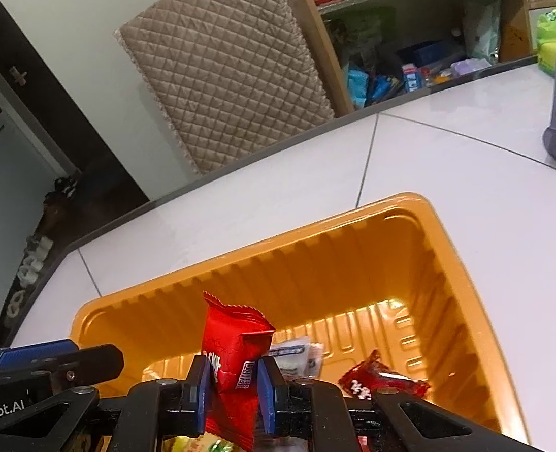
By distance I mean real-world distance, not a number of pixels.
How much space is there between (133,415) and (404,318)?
0.689ft

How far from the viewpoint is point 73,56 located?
102.1cm

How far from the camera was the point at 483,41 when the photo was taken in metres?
0.92

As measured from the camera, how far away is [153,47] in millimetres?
871

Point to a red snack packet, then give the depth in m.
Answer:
(232, 352), 0.135 m

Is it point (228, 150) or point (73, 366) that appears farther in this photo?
point (228, 150)

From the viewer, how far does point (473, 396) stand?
0.15 meters

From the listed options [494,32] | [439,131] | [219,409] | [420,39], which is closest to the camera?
[219,409]

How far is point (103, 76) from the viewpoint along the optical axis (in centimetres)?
109.4

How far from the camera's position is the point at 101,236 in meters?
0.48

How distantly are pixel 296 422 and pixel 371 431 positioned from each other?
0.02m

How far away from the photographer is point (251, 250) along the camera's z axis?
24.6 centimetres

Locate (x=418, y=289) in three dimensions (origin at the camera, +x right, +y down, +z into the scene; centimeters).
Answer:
(8.9, 3.7, 22.5)

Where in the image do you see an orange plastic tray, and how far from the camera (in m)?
(444, 247), 0.193 m

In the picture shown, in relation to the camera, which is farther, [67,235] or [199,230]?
[67,235]

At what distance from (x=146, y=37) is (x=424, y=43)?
2.728ft

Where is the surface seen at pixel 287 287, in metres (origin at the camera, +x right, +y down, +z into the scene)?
(0.007, 0.041, 0.254)

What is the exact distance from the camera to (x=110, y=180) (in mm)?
2559

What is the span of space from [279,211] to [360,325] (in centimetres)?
15.8

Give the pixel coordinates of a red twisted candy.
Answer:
[384, 380]
